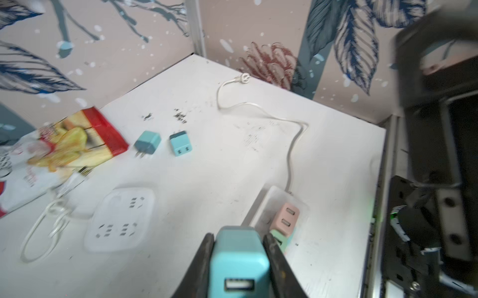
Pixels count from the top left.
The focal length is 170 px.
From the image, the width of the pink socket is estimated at 2.9 centimetres.
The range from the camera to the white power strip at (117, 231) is 27.1 centimetres.
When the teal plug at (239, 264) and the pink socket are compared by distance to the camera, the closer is the teal plug.
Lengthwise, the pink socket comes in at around 4.1 centimetres.
